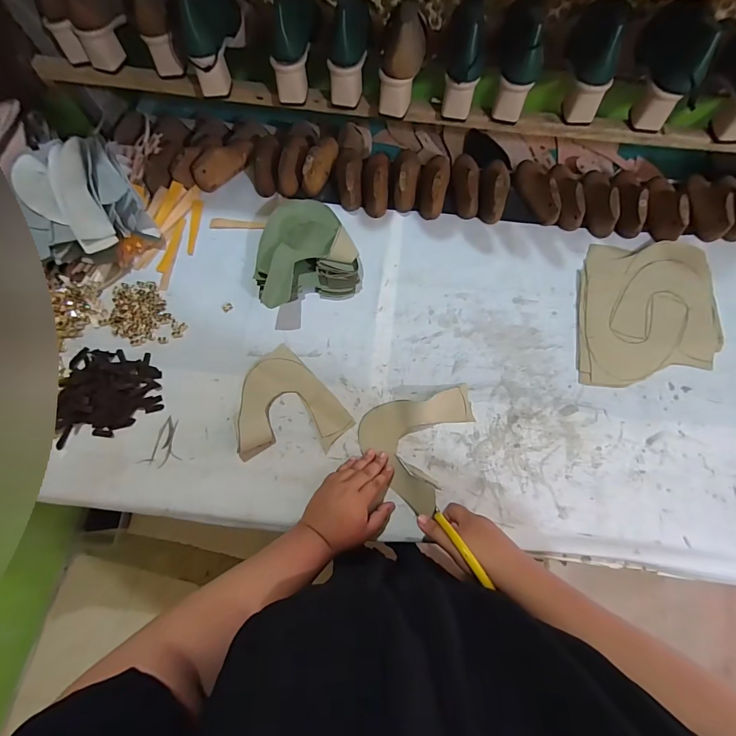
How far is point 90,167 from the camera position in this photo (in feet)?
2.07

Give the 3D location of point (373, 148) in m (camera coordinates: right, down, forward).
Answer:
(0.013, -0.541, 0.942)

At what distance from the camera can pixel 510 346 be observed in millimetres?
632

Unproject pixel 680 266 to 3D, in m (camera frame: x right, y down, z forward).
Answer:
(0.529, -0.173, 0.647)

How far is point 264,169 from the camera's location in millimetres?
711

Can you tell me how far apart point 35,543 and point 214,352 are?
1198 millimetres

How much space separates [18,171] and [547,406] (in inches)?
35.68

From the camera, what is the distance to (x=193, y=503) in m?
0.57

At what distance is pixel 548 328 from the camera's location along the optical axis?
2.100 feet

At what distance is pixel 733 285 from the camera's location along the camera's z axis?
0.64 meters

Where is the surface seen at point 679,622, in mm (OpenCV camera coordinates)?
(1002, 820, 1229)

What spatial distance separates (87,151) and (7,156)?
0.415 ft

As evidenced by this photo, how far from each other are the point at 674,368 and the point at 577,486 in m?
0.25

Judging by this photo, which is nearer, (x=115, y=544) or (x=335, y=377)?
(x=335, y=377)

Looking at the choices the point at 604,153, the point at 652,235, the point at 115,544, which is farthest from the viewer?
the point at 115,544

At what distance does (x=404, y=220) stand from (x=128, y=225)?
19.10 inches

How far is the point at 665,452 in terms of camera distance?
567 millimetres

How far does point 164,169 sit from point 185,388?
0.43 meters

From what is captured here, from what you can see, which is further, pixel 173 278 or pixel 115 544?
pixel 115 544

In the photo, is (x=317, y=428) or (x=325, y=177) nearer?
(x=317, y=428)

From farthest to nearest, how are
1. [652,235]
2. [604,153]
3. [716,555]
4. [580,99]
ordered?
[604,153]
[652,235]
[580,99]
[716,555]

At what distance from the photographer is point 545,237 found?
700 millimetres

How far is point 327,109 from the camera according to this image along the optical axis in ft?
2.20
